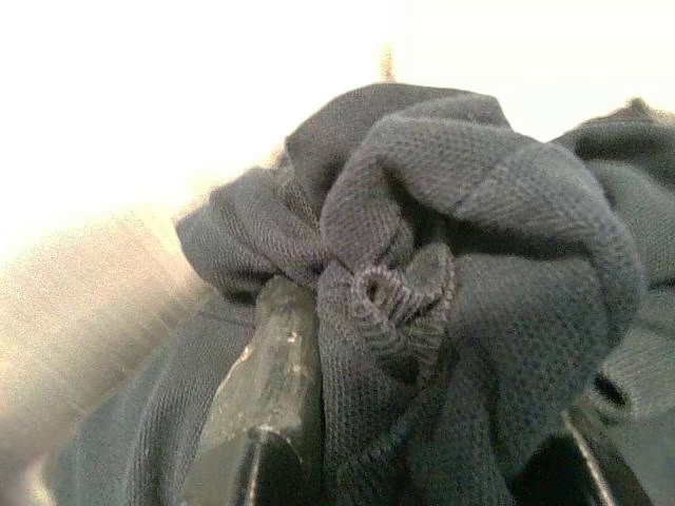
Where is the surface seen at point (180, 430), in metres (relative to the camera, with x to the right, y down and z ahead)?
(-0.035, 0.039, 0.093)

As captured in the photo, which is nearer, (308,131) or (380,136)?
(380,136)

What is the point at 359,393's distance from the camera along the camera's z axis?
63 mm

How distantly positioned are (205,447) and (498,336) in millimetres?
43

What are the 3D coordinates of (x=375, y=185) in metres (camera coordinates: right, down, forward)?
(0.005, -0.010, 0.066)

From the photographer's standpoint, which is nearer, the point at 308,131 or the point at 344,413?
the point at 344,413

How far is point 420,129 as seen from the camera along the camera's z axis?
2.44 inches

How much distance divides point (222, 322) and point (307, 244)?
0.042 meters

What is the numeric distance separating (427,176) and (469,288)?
0.017 m

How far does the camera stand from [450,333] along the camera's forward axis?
0.202 ft

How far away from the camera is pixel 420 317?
6.4 centimetres

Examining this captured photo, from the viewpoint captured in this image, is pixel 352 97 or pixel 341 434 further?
pixel 352 97

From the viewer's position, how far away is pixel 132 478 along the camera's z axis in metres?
0.088

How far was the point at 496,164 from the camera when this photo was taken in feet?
0.188

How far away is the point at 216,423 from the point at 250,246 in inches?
1.74

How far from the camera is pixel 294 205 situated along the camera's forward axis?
0.093m

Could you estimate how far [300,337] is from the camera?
0.068 metres

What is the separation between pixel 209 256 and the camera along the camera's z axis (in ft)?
0.337

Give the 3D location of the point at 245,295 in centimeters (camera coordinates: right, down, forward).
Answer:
(-2.4, 1.1, 10.9)
